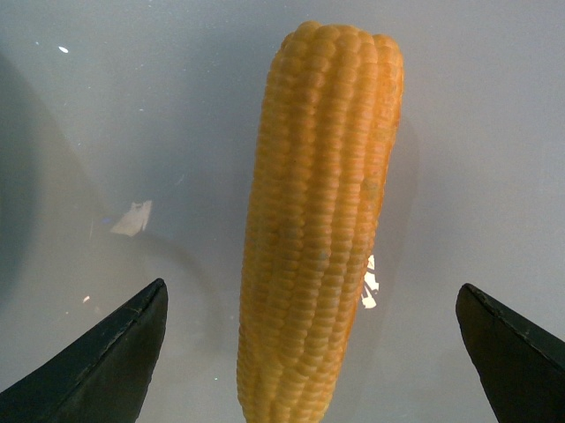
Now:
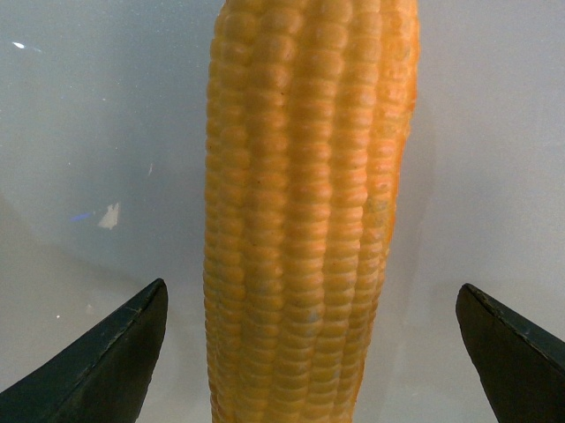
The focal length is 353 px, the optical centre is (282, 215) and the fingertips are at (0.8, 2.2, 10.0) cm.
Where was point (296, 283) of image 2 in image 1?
[313, 231]
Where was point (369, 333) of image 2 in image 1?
[360, 282]
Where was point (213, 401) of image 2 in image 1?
[242, 330]
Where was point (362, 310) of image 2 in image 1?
[356, 259]
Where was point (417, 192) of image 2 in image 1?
[406, 193]
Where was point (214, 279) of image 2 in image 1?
[255, 232]
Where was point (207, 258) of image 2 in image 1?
[251, 217]
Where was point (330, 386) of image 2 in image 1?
[331, 313]
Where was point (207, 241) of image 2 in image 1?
[251, 206]
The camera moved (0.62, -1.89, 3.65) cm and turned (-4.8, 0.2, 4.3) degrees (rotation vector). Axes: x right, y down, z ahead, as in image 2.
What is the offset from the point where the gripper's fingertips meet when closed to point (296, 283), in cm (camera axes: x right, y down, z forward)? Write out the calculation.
In image 1: (313, 231)
Lens distortion: small
Corrected for the turn = (313, 231) rotated by (4.8, -0.2, -4.3) degrees = (312, 199)
Disparity in y = 199 − 283 = -84 px
Pixels from centre = 199 − 215 = -16 px
Depth = (focal length × move down − pixels from centre × move ahead) ÷ disparity = (353 × (-1.89) − (-16) × 3.65) ÷ (-84) = (-667.17 − (-58.4)) ÷ (-84) = -608.77 ÷ (-84) = 7.2 cm
Right of the camera = (x − centre x) × depth ÷ focal length = (296 − 282) × 7.2 ÷ 353 = 0.3 cm
Down from the camera = (y − centre y) × depth ÷ focal length = (283 − 215) × 7.2 ÷ 353 = 1.4 cm
Offset = (right, down, depth) − fingertips = (0.3, 1.4, 7.2) − (0.8, 2.2, 10.0) = (-0.5, -0.8, -2.8) cm
Between the fingers? no
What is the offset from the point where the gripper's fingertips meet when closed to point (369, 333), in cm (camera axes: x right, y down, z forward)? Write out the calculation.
In image 1: (360, 282)
Lens distortion: small
Corrected for the turn = (360, 282) rotated by (4.8, -0.2, -4.3) degrees = (361, 246)
Disparity in y = 246 − 333 = -87 px
Pixels from centre = 246 − 215 = 31 px
Depth = (focal length × move down − pixels from centre × move ahead) ÷ disparity = (353 × (-1.89) − 31 × 3.65) ÷ (-87) = (-667.17 − 113.15) ÷ (-87) = -780.32 ÷ (-87) = 9.0 cm
Right of the camera = (x − centre x) × depth ÷ focal length = (369 − 282) × 9.0 ÷ 353 = 2.2 cm
Down from the camera = (y − centre y) × depth ÷ focal length = (333 − 215) × 9.0 ÷ 353 = 3.0 cm
Offset = (right, down, depth) − fingertips = (2.2, 3.0, 9.0) − (0.8, 2.2, 10.0) = (1.4, 0.8, -1.0) cm
Between the fingers? yes
